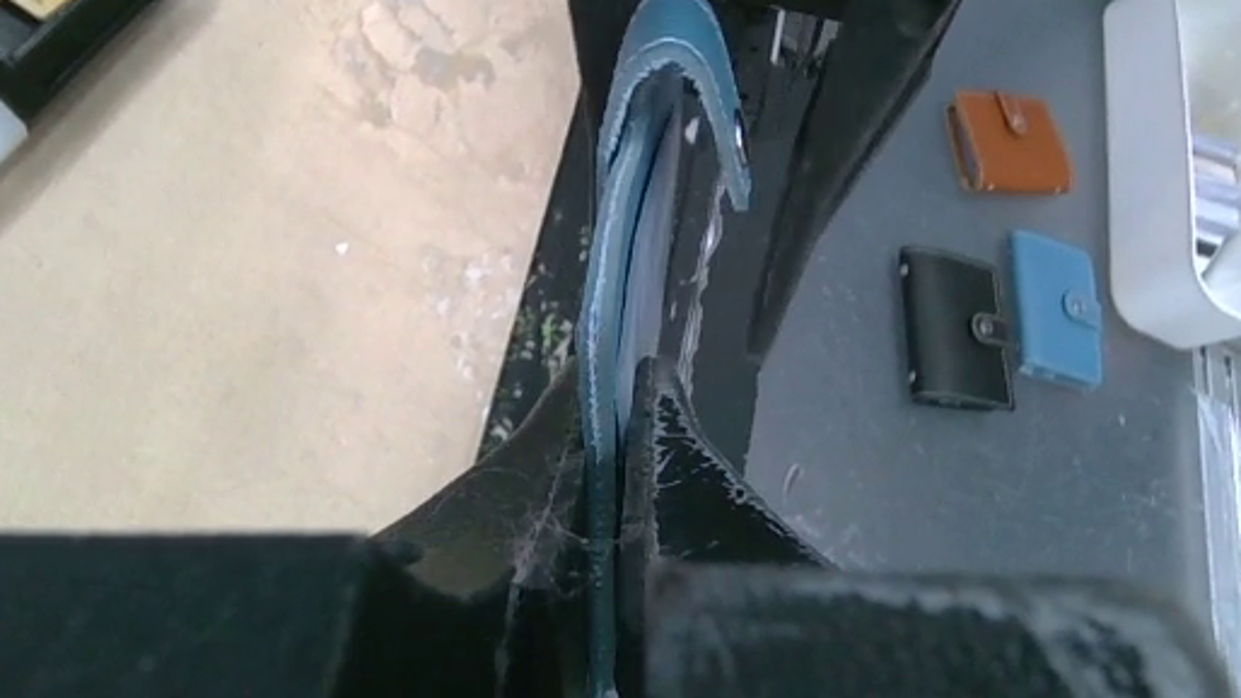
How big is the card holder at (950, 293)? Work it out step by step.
Physical size ≈ 10.6 cm
Edges: (950, 254), (963, 408)
Apparent size = √((963 - 950)² + (408 - 254)²) = 155 px
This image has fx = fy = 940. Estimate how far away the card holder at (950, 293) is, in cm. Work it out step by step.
Distance from the camera = focal length × physical size / apparent size = 940 × 10.6 / 155 = 64.3 cm
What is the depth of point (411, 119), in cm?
52.2
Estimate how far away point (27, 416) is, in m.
0.393
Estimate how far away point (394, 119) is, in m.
0.517
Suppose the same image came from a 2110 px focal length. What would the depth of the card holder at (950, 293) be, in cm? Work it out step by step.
Distance from the camera = focal length × physical size / apparent size = 2110 × 10.6 / 155 = 144.3 cm
